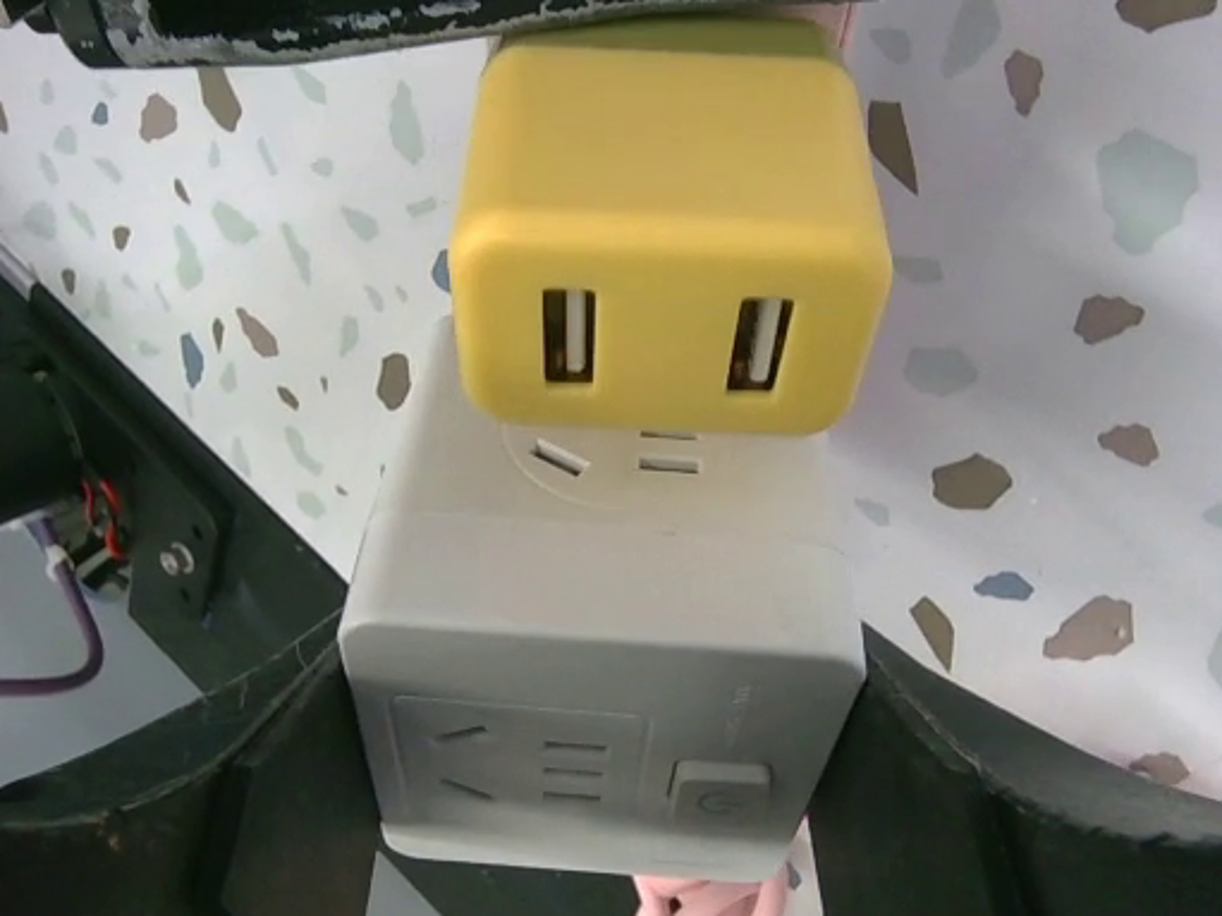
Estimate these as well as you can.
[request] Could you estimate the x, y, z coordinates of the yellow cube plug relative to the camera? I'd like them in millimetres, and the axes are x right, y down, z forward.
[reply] (5, -21, 81)
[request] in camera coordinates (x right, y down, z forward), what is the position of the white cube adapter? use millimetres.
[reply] (0, 14, 101)
